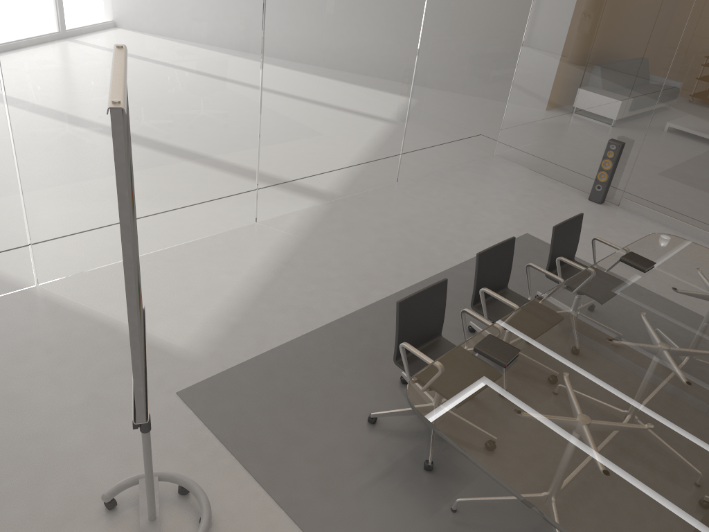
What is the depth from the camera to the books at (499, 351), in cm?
308.5
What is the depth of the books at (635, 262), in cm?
411.6
